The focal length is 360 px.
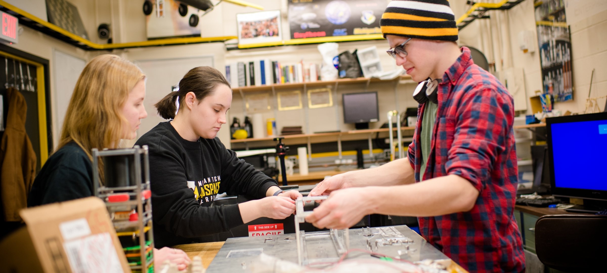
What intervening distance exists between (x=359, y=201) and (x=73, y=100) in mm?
894

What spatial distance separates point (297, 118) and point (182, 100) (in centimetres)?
347

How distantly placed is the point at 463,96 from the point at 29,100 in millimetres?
4331

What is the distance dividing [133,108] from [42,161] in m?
3.57

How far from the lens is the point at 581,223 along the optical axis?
5.55ft

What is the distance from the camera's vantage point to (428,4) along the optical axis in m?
1.08

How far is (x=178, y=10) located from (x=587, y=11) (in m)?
4.23

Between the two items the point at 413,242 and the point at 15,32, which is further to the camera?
the point at 15,32

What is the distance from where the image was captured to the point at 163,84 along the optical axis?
4.62 m

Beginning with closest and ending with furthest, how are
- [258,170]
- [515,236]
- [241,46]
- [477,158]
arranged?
[477,158] → [515,236] → [258,170] → [241,46]

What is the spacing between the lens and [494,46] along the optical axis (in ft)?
14.6

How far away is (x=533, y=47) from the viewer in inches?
145

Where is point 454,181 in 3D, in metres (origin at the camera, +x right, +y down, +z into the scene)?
(0.38, 0.11, 0.89)

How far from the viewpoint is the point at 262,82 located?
15.1 feet

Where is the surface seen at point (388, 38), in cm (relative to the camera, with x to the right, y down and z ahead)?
(29, -33, 121)

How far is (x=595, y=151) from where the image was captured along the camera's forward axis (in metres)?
2.00

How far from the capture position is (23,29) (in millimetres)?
3561

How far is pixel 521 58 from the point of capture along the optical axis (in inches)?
156

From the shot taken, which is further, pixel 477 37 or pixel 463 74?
pixel 477 37

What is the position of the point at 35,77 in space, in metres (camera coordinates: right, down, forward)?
(-2.89, -0.64, 3.86)

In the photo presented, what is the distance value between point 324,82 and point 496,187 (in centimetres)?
367

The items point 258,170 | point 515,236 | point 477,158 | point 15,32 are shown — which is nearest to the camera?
point 477,158
